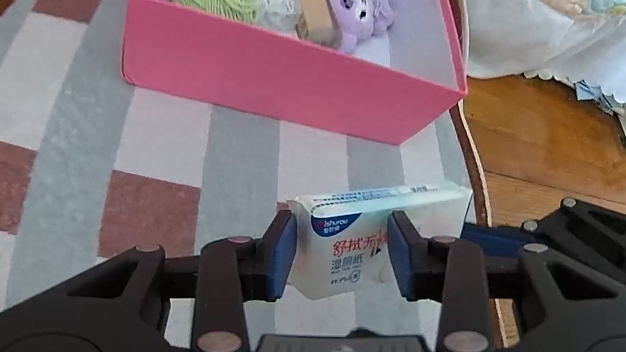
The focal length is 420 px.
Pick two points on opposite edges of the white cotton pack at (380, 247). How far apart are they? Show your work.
Physical size ≈ 3.7 cm
Endpoints: (375, 189), (384, 280)
Apparent size = √((384 − 375)² + (280 − 189)²) = 91 px
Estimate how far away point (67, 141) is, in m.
0.274
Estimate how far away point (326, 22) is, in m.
0.424
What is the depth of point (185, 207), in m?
0.298
